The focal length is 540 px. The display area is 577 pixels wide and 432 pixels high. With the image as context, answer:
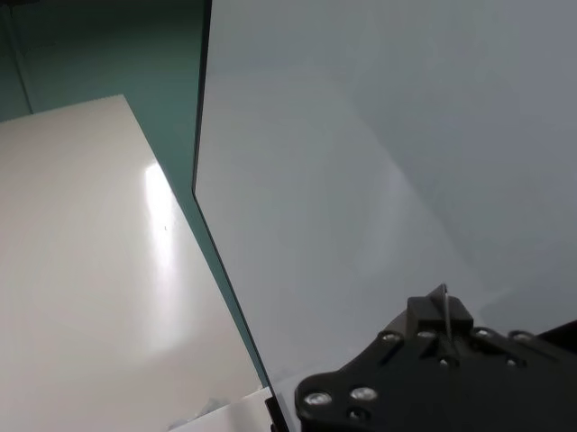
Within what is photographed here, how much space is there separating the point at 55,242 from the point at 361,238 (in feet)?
3.865

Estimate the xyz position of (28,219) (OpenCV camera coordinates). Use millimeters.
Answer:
(-700, -10, 1437)

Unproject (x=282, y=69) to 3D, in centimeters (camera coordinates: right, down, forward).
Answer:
(-1.2, -13.3, 47.3)

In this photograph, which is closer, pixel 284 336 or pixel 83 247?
pixel 284 336

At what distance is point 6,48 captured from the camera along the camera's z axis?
184.2 centimetres

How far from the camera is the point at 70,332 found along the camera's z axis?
1.244 metres

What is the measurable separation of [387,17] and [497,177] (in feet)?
0.379

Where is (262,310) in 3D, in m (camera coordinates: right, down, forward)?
(-0.050, 0.127, 0.796)

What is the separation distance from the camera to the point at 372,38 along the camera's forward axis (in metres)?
0.336

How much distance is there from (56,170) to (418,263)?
1.430 m

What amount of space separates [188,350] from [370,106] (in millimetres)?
1007

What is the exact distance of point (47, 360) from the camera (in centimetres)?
119.3

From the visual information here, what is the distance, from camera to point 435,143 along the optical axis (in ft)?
1.016

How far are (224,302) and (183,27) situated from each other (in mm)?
1185

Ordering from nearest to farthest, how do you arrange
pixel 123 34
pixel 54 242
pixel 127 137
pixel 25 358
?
pixel 25 358 < pixel 54 242 < pixel 127 137 < pixel 123 34

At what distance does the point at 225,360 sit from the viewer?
1248mm

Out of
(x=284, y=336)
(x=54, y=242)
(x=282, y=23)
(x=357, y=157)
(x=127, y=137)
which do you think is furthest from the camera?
(x=127, y=137)

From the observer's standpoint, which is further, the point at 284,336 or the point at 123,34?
the point at 123,34

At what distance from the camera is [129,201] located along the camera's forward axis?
1520 mm

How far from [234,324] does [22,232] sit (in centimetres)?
59.8

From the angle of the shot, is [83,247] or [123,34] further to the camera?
[123,34]

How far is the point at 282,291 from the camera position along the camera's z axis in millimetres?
671

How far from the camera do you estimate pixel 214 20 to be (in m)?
0.600
